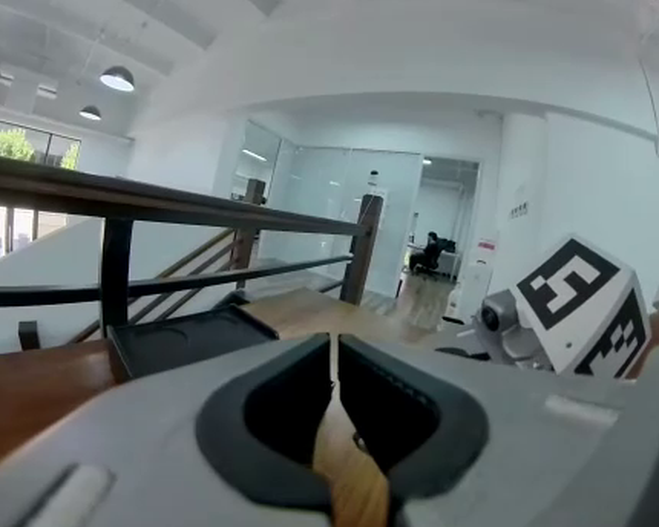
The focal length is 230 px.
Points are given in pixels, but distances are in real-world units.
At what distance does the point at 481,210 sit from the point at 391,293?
186.1 cm

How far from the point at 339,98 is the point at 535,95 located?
1.670 metres

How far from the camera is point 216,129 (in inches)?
109.03

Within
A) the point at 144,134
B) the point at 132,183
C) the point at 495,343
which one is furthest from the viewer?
the point at 144,134

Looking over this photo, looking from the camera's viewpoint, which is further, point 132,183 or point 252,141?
point 252,141

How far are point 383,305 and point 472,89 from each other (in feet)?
9.030

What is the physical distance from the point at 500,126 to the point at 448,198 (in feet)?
6.569

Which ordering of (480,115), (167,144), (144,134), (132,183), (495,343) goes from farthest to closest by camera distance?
(144,134) > (167,144) > (480,115) > (132,183) > (495,343)

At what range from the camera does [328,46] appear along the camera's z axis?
1.699m

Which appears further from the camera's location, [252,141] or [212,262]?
[252,141]

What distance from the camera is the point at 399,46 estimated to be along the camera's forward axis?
142.1 centimetres

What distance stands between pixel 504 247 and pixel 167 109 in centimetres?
559.8

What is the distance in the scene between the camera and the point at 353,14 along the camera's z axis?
154.2 cm

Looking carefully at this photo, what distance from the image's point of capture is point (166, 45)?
2358 millimetres

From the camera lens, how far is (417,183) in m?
3.259

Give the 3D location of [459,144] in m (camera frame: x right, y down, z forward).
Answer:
(1.921, -1.683, 2.817)

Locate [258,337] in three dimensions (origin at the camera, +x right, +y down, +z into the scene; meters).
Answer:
(-0.125, 0.134, 0.405)

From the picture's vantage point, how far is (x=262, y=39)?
6.728ft

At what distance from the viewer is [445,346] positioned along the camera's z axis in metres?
0.174

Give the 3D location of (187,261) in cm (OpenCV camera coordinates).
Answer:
(-136.3, 1.6, 205.3)

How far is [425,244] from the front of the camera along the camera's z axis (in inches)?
190.69

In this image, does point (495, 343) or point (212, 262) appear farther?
point (212, 262)

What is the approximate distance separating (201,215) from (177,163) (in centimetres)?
385.1
